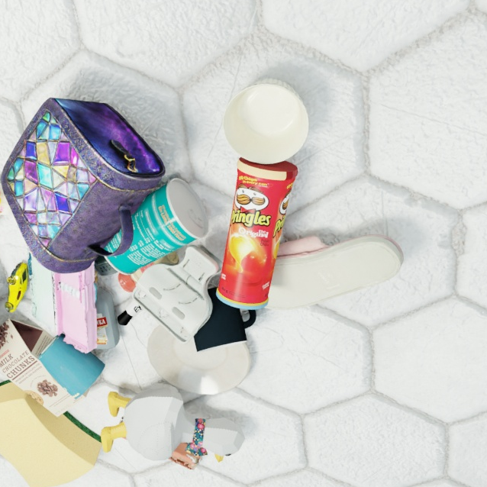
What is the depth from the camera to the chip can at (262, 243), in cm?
103.3
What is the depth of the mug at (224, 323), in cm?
116.6
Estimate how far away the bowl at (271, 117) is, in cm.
96.2
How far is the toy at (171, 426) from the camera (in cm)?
131.8
